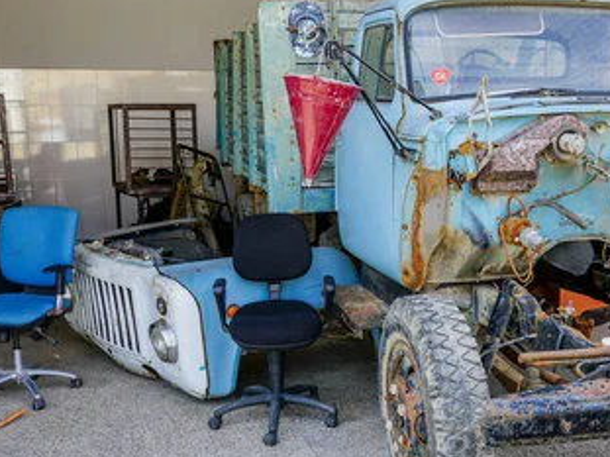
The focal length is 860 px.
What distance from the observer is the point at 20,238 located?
5.44m

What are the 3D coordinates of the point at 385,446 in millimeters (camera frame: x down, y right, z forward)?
(1075, 397, 4206)

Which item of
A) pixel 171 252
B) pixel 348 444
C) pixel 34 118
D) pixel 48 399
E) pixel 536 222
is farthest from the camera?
pixel 34 118

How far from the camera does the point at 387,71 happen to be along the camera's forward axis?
4.24m

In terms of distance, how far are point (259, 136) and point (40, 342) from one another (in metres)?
2.24

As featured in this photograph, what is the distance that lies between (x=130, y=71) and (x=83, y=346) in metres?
4.59

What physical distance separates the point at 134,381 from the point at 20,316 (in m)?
0.84

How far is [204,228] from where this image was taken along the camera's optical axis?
23.7 feet

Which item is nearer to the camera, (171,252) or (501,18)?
(501,18)

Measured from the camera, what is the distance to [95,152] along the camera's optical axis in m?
9.98

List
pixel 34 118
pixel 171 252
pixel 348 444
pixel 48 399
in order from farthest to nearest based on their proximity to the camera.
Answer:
pixel 34 118
pixel 171 252
pixel 48 399
pixel 348 444

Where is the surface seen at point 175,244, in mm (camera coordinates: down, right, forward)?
(114, -914, 6258)

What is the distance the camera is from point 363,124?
4.43 meters

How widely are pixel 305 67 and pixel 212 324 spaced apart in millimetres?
1709

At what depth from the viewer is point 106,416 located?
15.6 feet

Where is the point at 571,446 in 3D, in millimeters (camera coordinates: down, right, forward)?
(1066, 1304, 4084)

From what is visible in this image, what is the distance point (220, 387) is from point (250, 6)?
6455 mm

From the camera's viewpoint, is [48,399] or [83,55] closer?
[48,399]

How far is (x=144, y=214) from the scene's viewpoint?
29.0ft

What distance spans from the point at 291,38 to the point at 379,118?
1.54 m

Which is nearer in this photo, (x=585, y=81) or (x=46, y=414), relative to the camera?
(x=585, y=81)

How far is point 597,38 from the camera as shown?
411 centimetres

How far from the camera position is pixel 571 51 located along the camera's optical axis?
4.06 m
